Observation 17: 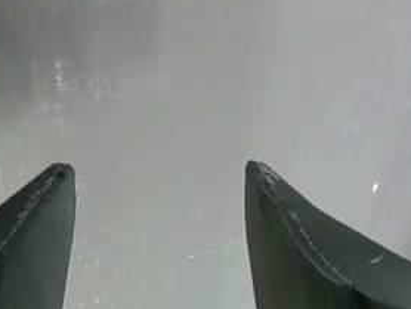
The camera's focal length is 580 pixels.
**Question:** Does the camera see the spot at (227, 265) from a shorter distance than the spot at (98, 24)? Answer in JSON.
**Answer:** {"value": false}

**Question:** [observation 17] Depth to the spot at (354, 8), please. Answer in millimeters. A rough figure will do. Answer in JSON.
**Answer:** {"value_mm": 228}

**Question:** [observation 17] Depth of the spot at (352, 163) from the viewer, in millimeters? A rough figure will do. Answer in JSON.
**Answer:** {"value_mm": 291}

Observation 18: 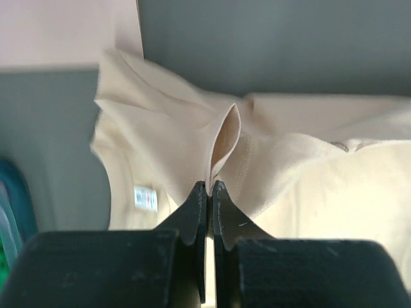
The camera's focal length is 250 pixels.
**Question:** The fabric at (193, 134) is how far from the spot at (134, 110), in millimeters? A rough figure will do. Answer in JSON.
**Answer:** {"value_mm": 62}

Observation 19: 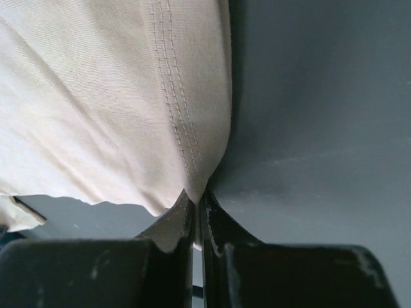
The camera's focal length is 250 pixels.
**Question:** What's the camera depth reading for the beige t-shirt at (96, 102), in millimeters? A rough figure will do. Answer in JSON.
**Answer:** {"value_mm": 127}

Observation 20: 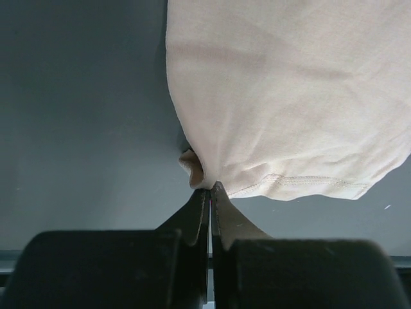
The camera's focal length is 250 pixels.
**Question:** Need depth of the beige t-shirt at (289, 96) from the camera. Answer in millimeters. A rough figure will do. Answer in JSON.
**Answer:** {"value_mm": 134}

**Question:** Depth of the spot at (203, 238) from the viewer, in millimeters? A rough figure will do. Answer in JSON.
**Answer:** {"value_mm": 74}

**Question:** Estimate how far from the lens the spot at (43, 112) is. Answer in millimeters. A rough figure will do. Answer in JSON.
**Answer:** {"value_mm": 117}

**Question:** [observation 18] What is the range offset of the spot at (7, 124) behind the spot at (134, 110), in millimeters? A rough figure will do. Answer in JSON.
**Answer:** {"value_mm": 52}

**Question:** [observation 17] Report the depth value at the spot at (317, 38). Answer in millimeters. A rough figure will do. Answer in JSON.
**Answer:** {"value_mm": 224}

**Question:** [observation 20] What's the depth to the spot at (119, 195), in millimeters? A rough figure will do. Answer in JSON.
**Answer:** {"value_mm": 172}

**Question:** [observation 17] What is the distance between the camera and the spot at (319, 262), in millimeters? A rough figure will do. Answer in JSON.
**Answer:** {"value_mm": 88}

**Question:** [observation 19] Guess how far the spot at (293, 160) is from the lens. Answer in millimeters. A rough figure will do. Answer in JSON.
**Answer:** {"value_mm": 102}

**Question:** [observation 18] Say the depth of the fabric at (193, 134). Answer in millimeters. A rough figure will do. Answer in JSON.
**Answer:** {"value_mm": 231}

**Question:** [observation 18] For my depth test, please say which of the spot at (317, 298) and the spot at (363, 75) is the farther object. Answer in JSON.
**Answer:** {"value": "spot at (363, 75)"}

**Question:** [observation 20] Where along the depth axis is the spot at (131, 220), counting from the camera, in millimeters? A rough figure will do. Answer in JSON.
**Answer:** {"value_mm": 198}

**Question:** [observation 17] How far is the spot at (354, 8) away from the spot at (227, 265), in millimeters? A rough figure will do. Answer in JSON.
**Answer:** {"value_mm": 126}

